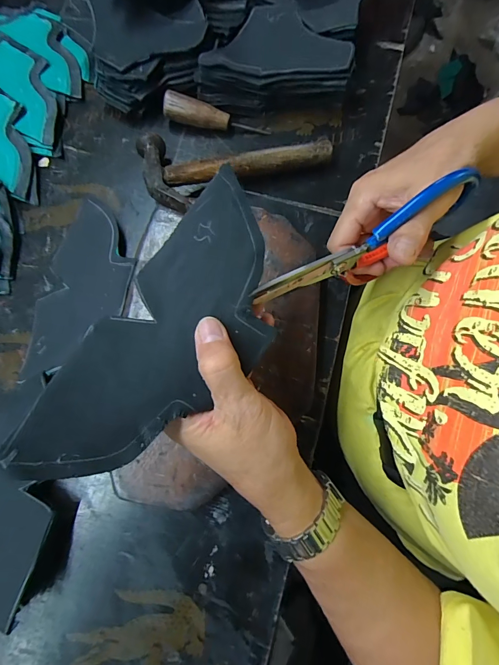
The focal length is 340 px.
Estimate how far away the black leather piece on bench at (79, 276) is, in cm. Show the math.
Opposite edges: (92, 200), (23, 381)
Physical size ≈ 18.4 cm
Apparent size = sqrt((92 - 23)^2 + (381 - 200)^2) = 194 px
Depth = focal length * physical size / apparent size = 340 * 18.4 / 194 = 32.2 cm
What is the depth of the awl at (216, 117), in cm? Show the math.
Opposite edges: (163, 96), (269, 134)
Physical size ≈ 12.0 cm
Apparent size = sqrt((269 - 163)^2 + (134 - 96)^2) = 113 px
Depth = focal length * physical size / apparent size = 340 * 12.0 / 113 = 36.1 cm
